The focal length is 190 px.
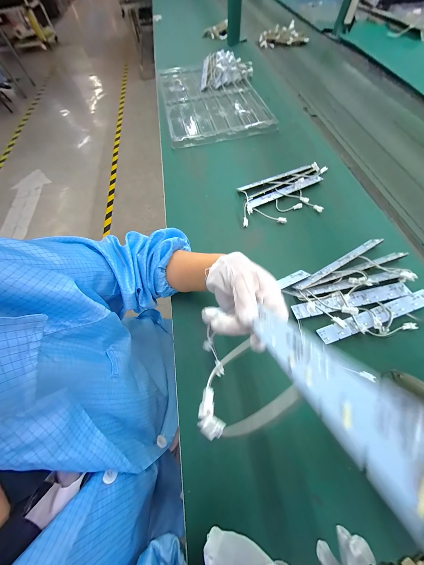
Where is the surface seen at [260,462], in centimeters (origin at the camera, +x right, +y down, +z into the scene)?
(6.4, 23.9, 25.1)

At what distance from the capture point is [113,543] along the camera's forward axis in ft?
0.591

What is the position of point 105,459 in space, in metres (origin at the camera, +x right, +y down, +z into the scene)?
(-0.102, 0.169, 0.182)

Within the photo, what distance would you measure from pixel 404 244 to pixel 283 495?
0.452 m

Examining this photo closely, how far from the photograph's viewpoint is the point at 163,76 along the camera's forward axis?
724 mm

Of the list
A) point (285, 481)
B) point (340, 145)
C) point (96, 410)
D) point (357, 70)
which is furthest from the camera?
point (357, 70)

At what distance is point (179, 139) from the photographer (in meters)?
0.540

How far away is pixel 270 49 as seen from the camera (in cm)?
85.1

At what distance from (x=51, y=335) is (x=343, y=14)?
1.581 metres

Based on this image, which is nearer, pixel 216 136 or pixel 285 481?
pixel 285 481

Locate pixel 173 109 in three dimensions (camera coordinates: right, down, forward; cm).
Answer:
(-13.2, -59.2, 64.7)

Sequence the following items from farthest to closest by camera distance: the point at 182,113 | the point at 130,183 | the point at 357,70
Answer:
the point at 130,183 → the point at 357,70 → the point at 182,113

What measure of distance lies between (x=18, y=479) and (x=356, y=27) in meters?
1.689

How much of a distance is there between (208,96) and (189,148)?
0.291 metres

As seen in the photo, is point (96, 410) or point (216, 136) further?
point (216, 136)

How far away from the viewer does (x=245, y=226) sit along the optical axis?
1.342ft

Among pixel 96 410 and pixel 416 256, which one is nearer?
pixel 96 410

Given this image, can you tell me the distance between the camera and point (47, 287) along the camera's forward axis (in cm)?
16.9

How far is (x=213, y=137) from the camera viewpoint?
543mm

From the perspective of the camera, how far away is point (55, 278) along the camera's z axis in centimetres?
18.0

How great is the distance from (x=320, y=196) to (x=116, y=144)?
2.140 meters

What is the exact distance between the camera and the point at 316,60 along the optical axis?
83.8cm

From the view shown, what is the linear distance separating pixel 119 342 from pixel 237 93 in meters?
0.861
